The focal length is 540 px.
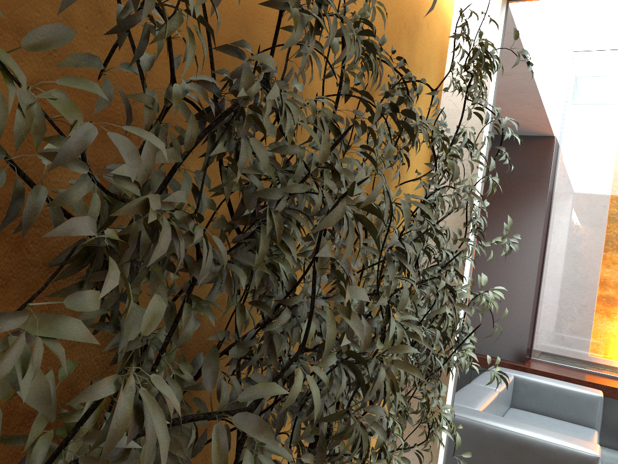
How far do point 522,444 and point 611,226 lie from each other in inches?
141

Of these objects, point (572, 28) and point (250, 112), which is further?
point (572, 28)

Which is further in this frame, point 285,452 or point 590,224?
point 590,224

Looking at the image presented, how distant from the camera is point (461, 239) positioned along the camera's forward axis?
8.07ft

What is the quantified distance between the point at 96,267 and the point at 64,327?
1.07 ft

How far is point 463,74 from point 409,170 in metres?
0.69

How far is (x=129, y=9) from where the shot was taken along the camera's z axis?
867 millimetres

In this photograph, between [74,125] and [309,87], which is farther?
[309,87]

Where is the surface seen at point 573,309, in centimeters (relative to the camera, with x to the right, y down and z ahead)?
(286, 84, 579)

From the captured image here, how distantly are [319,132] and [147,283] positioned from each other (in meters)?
0.51

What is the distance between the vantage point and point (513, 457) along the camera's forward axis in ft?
9.84

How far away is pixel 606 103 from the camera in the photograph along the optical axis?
5.80 metres

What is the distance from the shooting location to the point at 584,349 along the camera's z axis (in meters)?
5.70

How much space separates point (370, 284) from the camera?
2000mm

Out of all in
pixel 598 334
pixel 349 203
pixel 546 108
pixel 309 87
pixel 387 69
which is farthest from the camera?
pixel 598 334

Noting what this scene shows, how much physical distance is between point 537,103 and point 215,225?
4320mm

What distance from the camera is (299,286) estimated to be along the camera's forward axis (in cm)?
180

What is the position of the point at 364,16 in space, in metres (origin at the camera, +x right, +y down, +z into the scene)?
(0.13, -0.51, 1.28)

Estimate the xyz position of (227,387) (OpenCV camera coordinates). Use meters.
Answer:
(-0.15, 0.30, 1.02)

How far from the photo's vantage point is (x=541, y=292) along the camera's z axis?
5954mm

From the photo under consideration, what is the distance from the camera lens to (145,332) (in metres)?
0.59

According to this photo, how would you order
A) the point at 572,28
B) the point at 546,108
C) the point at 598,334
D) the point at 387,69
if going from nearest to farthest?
the point at 387,69, the point at 546,108, the point at 572,28, the point at 598,334

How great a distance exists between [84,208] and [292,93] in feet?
1.57
